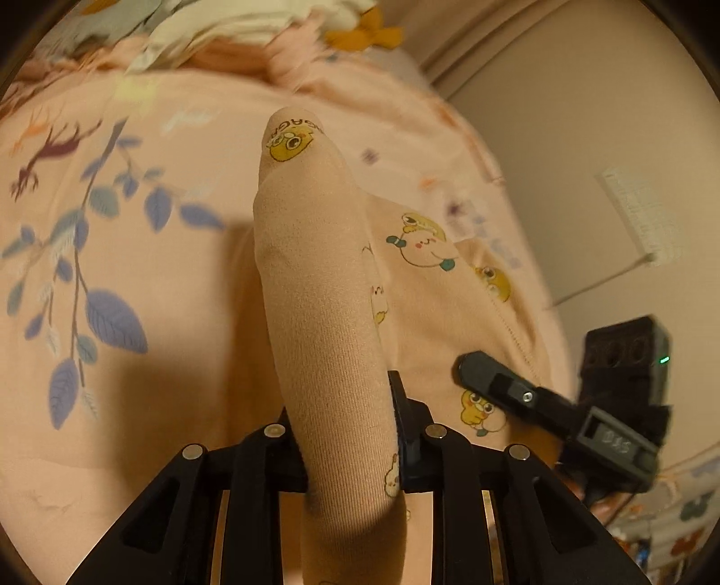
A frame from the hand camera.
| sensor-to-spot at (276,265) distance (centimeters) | 9 |
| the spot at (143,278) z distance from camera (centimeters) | 14 |
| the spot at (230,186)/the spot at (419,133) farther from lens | spot at (419,133) |
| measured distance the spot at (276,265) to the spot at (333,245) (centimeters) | 2 |
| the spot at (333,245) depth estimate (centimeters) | 9 |
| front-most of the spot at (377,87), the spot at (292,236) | spot at (292,236) |
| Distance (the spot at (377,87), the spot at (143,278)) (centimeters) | 53 |
